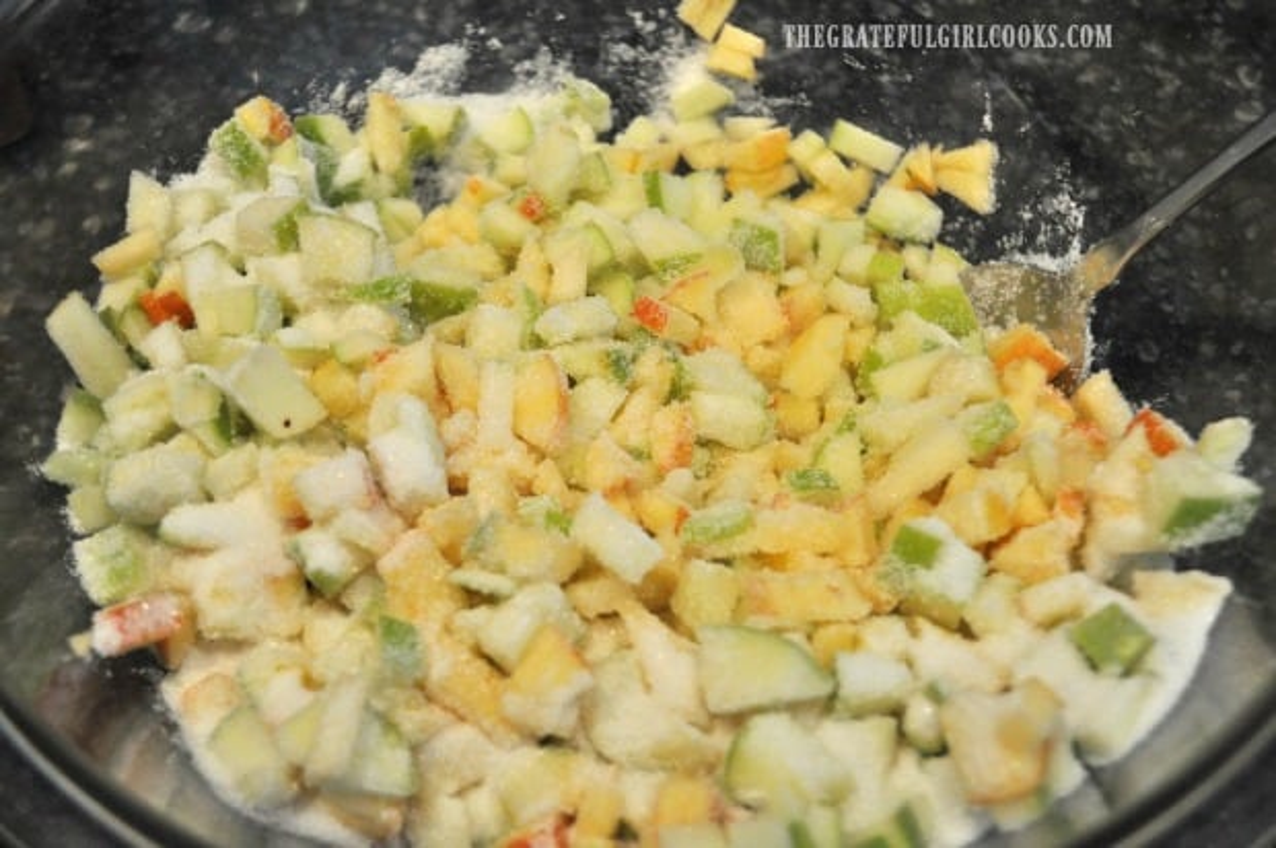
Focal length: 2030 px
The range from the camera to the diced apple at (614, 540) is 341 millimetres.
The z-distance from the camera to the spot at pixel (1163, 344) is 383 millimetres.
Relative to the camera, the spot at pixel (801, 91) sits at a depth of 437 millimetres.
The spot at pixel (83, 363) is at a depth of 378 millimetres.
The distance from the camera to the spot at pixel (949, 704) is 324 millimetres.
